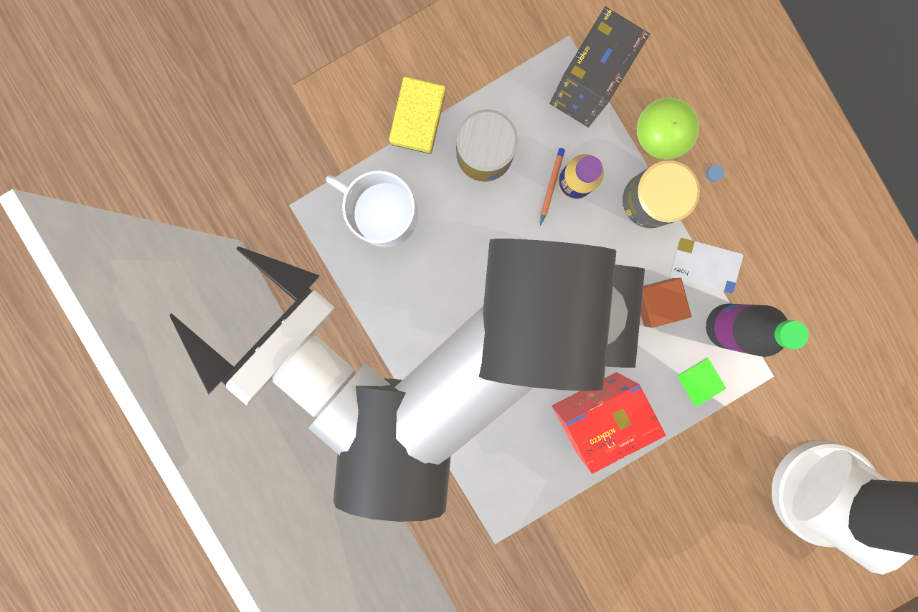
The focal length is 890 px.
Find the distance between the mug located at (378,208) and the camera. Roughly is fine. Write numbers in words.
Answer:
one hundred seventeen centimetres
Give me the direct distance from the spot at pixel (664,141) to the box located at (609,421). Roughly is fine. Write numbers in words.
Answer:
thirty-six centimetres
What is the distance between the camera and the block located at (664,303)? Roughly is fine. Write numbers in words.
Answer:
one hundred twelve centimetres
